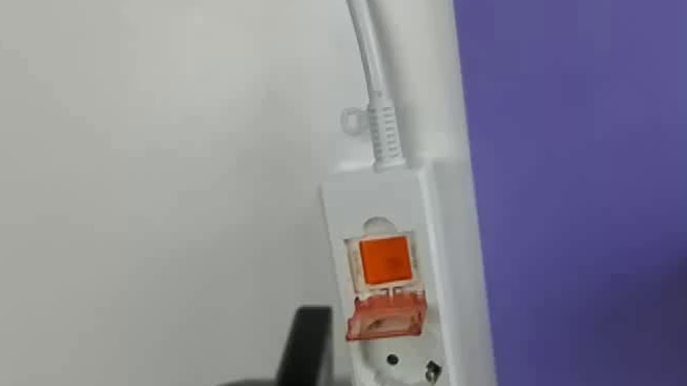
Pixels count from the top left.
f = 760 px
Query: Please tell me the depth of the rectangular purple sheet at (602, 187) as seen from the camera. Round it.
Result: The depth is 34 cm.
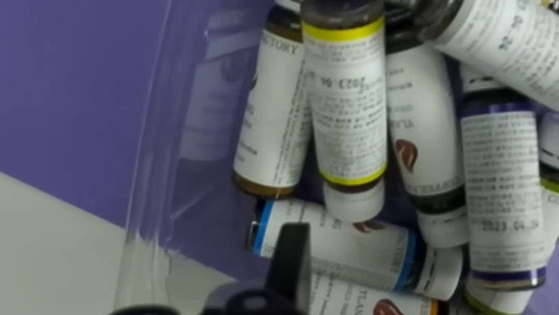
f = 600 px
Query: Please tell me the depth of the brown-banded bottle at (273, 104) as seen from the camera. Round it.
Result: The depth is 20 cm.
